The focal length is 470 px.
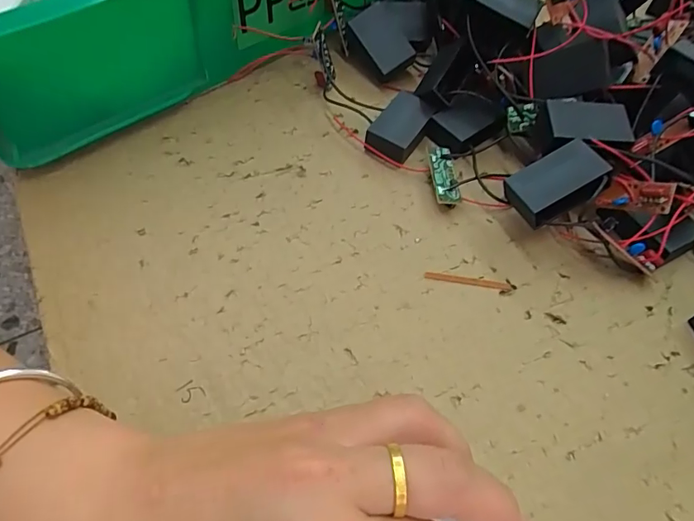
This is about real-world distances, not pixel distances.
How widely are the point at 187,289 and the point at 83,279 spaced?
57 mm

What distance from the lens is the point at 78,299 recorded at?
0.243 metres

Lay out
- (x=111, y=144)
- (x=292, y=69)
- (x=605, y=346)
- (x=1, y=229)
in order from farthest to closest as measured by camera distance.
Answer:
1. (x=1, y=229)
2. (x=292, y=69)
3. (x=111, y=144)
4. (x=605, y=346)

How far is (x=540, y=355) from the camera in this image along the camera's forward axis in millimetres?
238

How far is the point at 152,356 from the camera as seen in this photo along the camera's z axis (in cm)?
23.0

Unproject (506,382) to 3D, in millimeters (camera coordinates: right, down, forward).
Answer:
(79, 60, 230)

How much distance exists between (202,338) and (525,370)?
163 mm

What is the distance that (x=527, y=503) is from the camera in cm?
20.2

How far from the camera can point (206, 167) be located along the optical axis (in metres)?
0.296

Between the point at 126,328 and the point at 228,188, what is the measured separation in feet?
0.333

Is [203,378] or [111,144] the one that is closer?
[203,378]

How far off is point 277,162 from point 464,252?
0.131 meters

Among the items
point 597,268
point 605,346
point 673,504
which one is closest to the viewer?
point 673,504

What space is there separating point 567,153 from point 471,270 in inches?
3.23

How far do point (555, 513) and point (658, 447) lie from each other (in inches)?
2.39

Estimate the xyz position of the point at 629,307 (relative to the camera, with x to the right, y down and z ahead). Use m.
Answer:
(0.155, 0.026, 0.255)

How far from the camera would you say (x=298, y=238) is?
0.888 ft

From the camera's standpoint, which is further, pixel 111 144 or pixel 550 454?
pixel 111 144

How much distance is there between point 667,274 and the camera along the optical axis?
0.872 ft

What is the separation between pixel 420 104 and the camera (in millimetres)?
312

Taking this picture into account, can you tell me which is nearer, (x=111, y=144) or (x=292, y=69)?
(x=111, y=144)

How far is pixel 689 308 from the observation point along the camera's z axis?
0.255m

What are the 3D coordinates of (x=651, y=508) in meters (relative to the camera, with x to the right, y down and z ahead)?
(0.132, 0.107, 0.202)
